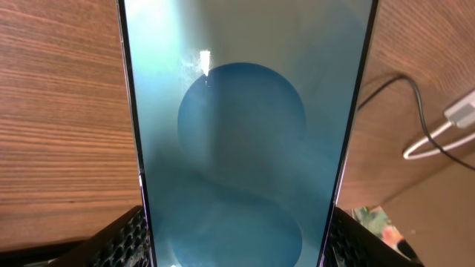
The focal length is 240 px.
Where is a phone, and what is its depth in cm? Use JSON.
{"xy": [245, 67], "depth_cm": 7.4}
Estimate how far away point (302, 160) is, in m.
0.084
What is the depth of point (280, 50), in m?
0.072
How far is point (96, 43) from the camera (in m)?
0.132
